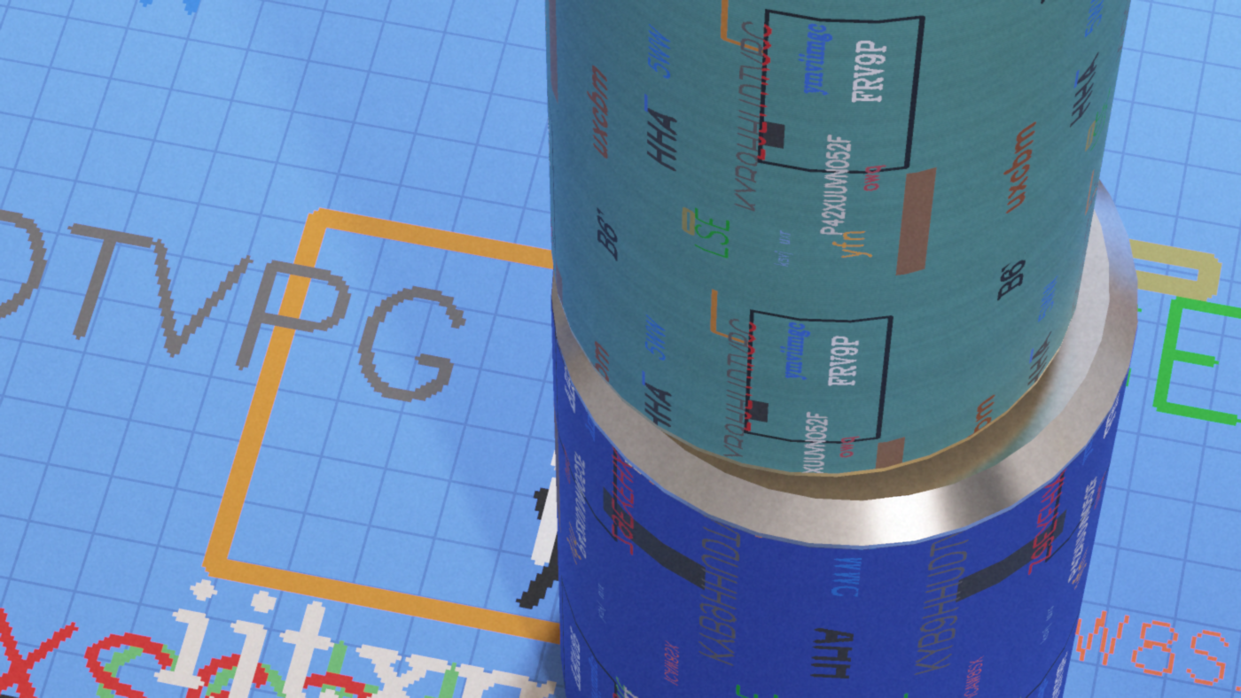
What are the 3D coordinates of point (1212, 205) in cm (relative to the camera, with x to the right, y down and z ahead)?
(9.3, -2.3, 66.3)

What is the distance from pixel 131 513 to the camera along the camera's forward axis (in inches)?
24.97

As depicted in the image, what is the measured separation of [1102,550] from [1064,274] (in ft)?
0.465

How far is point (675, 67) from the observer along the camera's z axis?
0.443m

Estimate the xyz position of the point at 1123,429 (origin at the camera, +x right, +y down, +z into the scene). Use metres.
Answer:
(0.077, 0.012, 0.642)

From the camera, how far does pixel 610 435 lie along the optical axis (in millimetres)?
519

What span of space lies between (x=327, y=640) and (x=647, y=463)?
0.120 m

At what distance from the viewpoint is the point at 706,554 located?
52.2cm

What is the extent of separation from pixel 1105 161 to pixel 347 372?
12.5 centimetres

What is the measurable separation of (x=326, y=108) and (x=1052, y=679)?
16.3 cm

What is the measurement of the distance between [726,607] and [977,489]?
0.129 feet

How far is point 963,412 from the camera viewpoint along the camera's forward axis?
502mm

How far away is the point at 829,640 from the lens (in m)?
0.533

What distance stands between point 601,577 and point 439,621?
0.249ft

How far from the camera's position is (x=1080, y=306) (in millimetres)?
524

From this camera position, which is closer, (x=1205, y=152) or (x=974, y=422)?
(x=974, y=422)

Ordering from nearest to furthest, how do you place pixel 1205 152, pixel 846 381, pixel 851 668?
1. pixel 846 381
2. pixel 851 668
3. pixel 1205 152

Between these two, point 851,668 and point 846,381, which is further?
point 851,668

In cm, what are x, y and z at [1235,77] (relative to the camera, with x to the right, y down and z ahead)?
(9.9, -4.4, 67.5)

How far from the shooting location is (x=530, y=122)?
0.671 metres

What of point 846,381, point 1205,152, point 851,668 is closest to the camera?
point 846,381

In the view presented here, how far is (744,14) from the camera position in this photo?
1.405 ft
